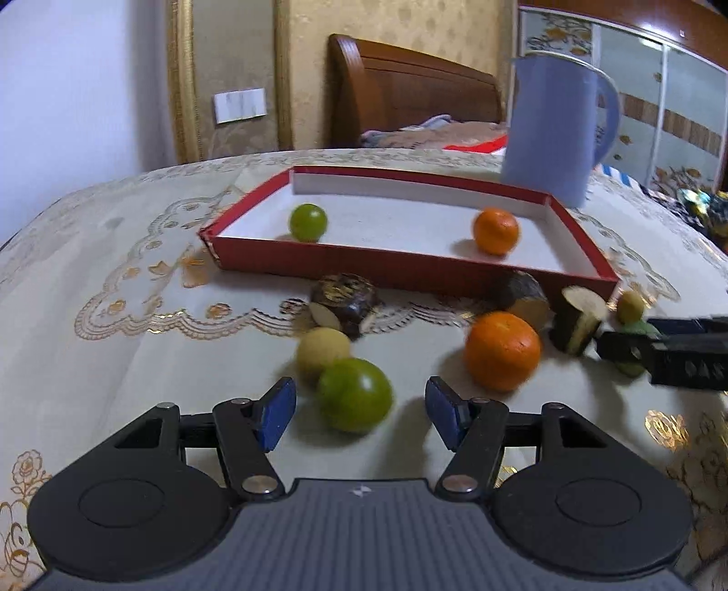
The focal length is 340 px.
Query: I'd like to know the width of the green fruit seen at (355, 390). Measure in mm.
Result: approx. 32 mm
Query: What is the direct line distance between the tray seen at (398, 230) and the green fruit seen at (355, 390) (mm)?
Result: approx. 211 mm
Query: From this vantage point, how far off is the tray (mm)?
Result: approx. 318 mm
